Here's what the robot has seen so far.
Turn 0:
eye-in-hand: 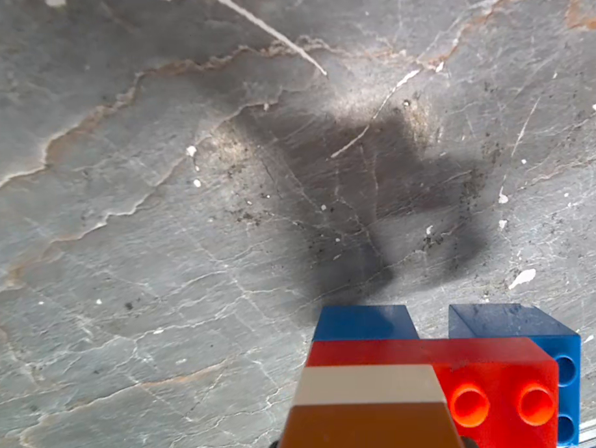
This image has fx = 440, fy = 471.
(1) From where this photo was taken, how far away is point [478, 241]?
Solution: 15.5 centimeters
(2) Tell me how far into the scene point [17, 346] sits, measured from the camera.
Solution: 15.3 centimeters
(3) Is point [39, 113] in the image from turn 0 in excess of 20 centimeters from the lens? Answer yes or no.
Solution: no
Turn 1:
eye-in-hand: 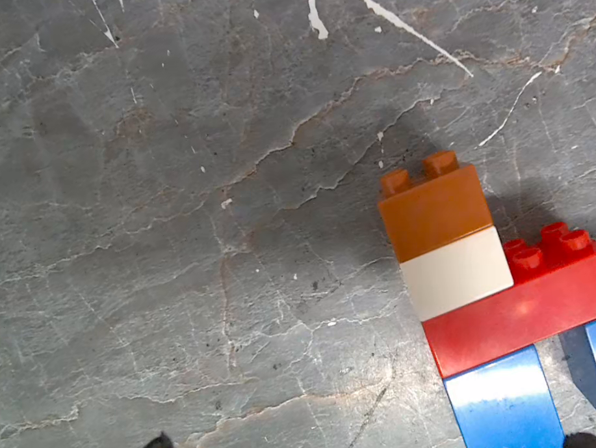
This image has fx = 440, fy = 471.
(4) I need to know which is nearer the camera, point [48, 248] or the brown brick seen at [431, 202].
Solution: the brown brick seen at [431, 202]
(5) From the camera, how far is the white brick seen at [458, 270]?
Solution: 12.8 centimeters
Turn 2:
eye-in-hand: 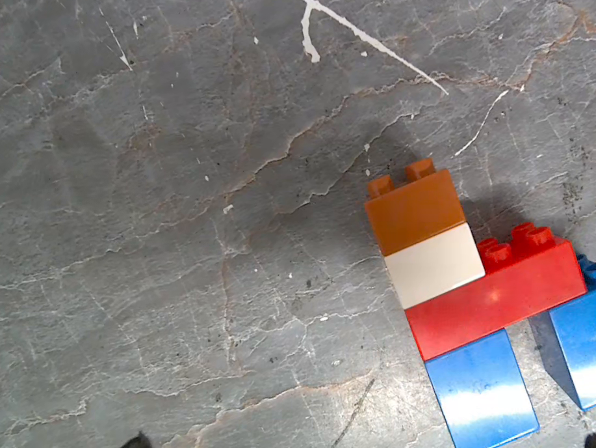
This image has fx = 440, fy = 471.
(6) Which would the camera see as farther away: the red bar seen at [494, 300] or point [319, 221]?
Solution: point [319, 221]
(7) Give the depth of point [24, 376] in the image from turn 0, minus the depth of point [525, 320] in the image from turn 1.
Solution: 3.7 centimeters
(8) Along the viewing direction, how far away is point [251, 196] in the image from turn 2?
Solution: 18.6 centimeters
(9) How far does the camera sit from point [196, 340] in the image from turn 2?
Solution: 19.5 centimeters
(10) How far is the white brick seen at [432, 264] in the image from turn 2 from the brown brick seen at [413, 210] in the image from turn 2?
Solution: 1.9 centimeters
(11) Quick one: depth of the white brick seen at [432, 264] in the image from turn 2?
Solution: 14.6 centimeters
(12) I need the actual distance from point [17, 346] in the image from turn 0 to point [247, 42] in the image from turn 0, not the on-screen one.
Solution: 11.6 centimeters
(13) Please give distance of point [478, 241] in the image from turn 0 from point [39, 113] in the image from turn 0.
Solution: 13.4 centimeters
